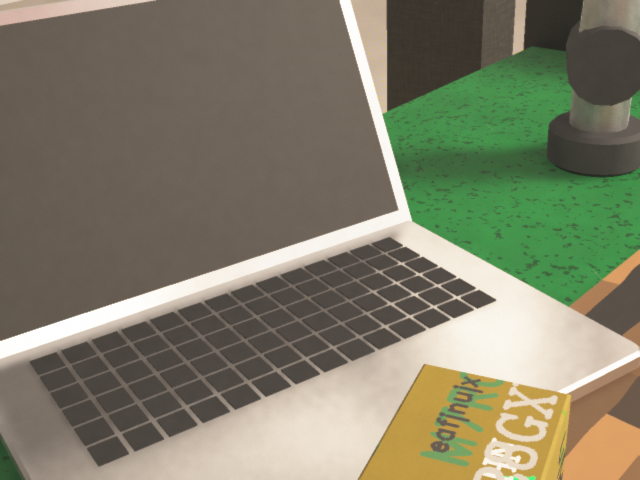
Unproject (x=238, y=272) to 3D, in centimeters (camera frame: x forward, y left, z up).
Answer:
(60.5, 5.5, -2.2)

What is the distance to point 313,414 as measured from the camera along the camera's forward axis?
470 millimetres

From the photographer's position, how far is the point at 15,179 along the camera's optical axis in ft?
1.771

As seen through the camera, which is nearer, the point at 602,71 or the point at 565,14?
the point at 602,71

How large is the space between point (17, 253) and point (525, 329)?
0.307 meters

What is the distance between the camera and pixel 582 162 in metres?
0.761

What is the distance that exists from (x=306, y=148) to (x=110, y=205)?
0.484ft

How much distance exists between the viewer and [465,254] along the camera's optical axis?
622 millimetres

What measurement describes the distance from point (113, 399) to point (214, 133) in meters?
0.201

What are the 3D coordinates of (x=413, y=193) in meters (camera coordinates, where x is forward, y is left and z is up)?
(0.751, -0.078, 0.039)

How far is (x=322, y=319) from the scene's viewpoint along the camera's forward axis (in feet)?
1.809

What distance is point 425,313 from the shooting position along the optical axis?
553mm

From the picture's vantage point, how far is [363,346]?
52.3 cm

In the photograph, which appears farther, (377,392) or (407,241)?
(407,241)

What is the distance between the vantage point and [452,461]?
19.6 centimetres

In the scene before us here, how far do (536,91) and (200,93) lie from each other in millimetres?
499
